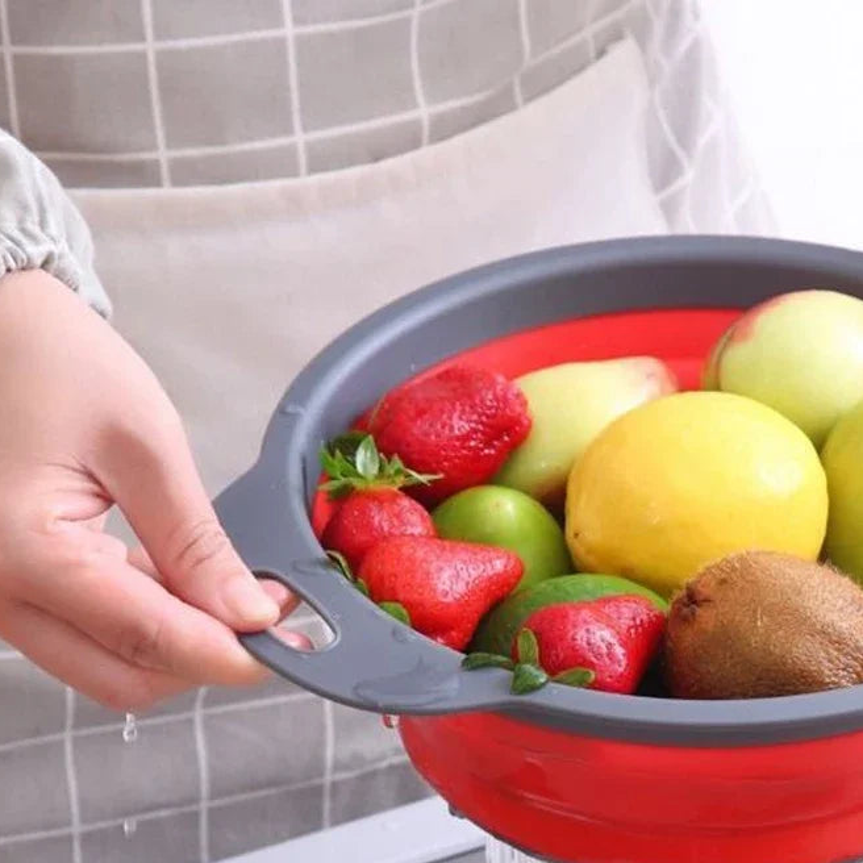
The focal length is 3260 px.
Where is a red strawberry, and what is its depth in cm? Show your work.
Location: (584, 645)
Edge pixels: (468, 667), (665, 626)
Size in the image = sqrt((665 - 468)^2 + (667 - 626)^2) = 201 px
Real size ≈ 5.5 cm
Distance = focal length * real size / size in the image = 3260 * 5.5 / 201 = 89.2 cm
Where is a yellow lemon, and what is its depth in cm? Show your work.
Location: (693, 490)
Edge pixels: (566, 513), (822, 466)
Size in the image = sqrt((822 - 566)^2 + (513 - 466)^2) = 260 px
Real size ≈ 7.7 cm
Distance = focal length * real size / size in the image = 3260 * 7.7 / 260 = 96.5 cm
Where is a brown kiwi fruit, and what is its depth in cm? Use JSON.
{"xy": [776, 630], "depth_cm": 88.4}
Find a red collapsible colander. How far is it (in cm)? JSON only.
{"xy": [758, 745], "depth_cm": 84.5}
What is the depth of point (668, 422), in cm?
97.1
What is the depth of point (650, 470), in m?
0.959
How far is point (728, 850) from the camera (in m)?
0.890
